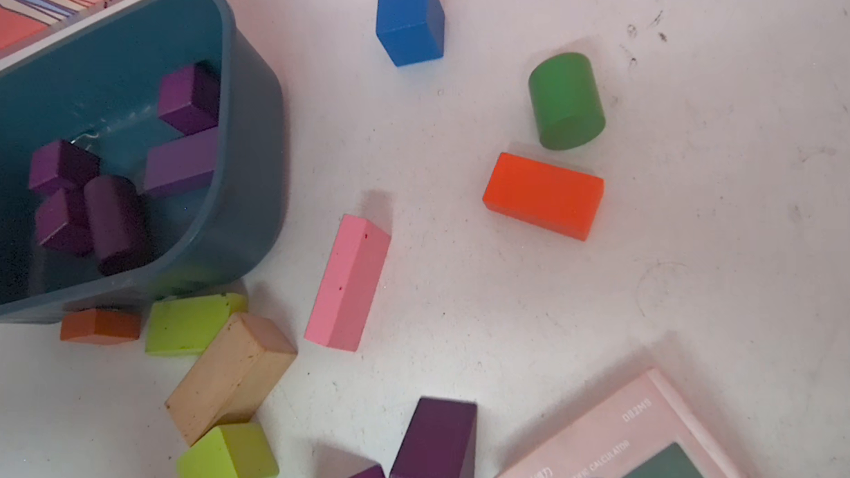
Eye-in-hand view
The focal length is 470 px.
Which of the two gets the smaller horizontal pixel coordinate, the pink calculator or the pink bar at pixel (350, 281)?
the pink bar
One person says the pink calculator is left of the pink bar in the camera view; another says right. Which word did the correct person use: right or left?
right
